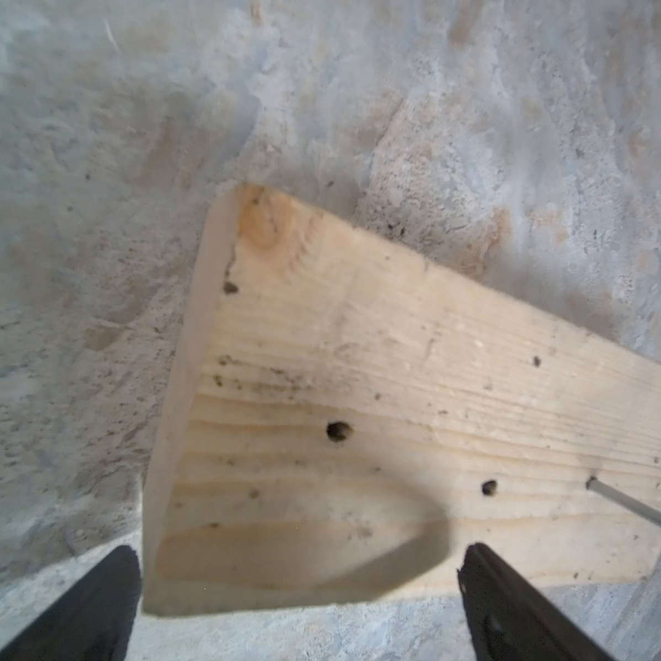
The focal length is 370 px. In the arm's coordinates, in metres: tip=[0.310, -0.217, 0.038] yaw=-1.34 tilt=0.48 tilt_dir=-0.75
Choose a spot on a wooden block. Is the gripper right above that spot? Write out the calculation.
Wooden block: at (370, 389)
Where the gripper would land: (302, 555)
Gap right in the picture ≈ 0.010 m
Gap up in the picture ≈ 0.044 m
Picture right, in the arm's axes = (cos(yaw), sin(yaw)) = (cos(-1.34), sin(-1.34)) = (0.229, -0.973)
Picture up, in the arm's axes = (-sin(yaw), cos(yaw)) = (0.973, 0.229)
Move = gap right × picture right + gap up × picture up = 0.010 × (0.229, -0.973) + 0.044 × (0.973, 0.229) = (0.045, 0.000) m
New position = tip + move = (0.310, -0.217) + (0.045, 0.000) = (0.355, -0.217) m
Length of the move = √(0.045² + 0.000²) = 0.045 m
Lined up (within 0.02 m)? 0.045 ≥ 0.02, so no
